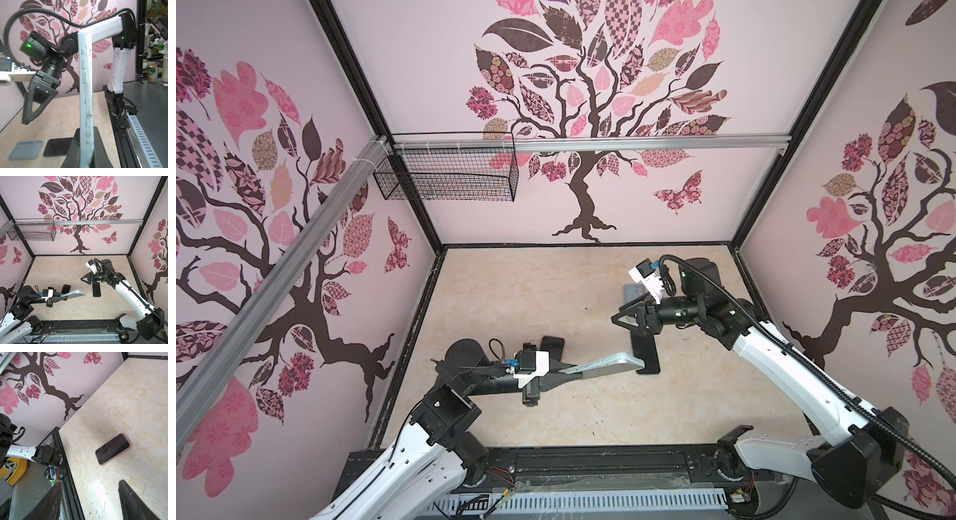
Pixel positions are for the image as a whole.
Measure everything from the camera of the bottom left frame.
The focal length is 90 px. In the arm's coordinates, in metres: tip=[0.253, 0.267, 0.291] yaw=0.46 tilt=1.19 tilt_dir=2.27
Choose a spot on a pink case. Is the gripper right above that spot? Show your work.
Pink case: at (112, 449)
Where the gripper would land: (136, 500)
Offset right in the picture ≈ -0.042 m
Offset up in the picture ≈ 0.169 m
Picture right, in the arm's axes = (cos(yaw), sin(yaw)) = (cos(0.46), sin(0.46)) = (0.896, 0.444)
Picture up, in the arm's axes = (-sin(yaw), cos(yaw)) = (-0.444, 0.896)
Move = offset right × picture right + offset up × picture up = -0.042 × (0.896, 0.444) + 0.169 × (-0.444, 0.896) = (-0.113, 0.133) m
Goal = tip + move = (0.253, 0.267) + (-0.113, 0.133) = (0.140, 0.400) m
Distance to move = √((-0.113)² + 0.133²) = 0.175 m
Lined up (within 0.02 m)? 0.175 ≥ 0.02, so no
